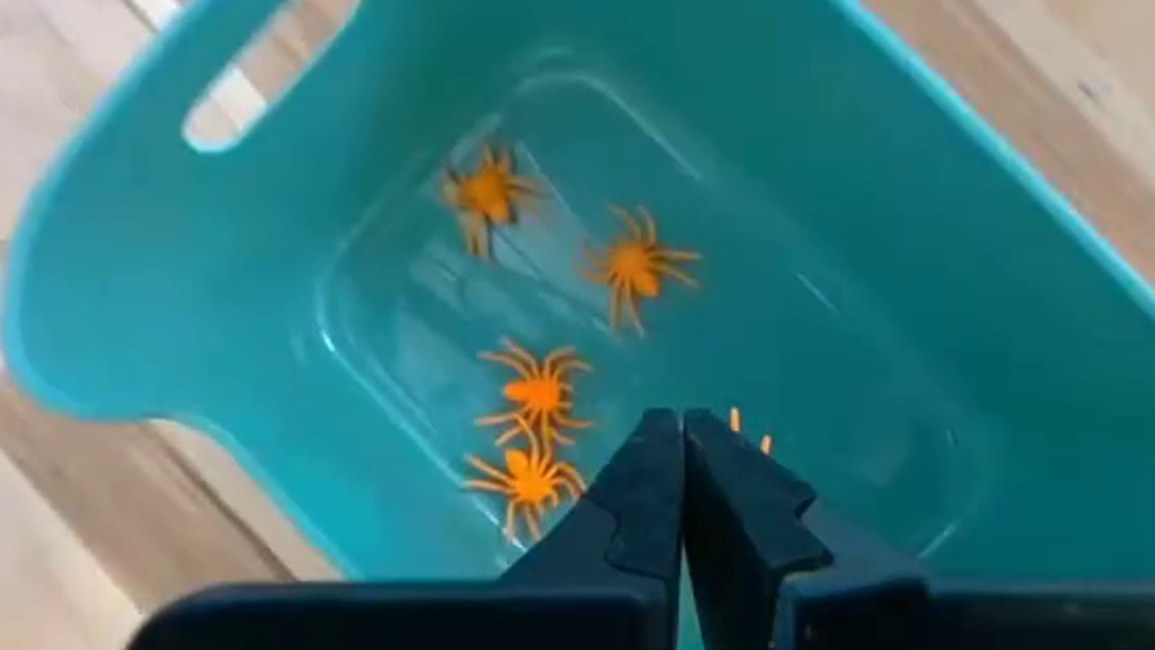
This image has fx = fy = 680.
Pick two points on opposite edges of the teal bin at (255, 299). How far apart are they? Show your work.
Physical size ≈ 18.5 cm
Edges: (9, 262), (1120, 262)
Apparent size = 1120 - 9 = 1111 px
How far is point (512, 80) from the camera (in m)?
0.185
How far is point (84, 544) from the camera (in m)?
0.205
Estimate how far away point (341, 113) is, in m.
0.155
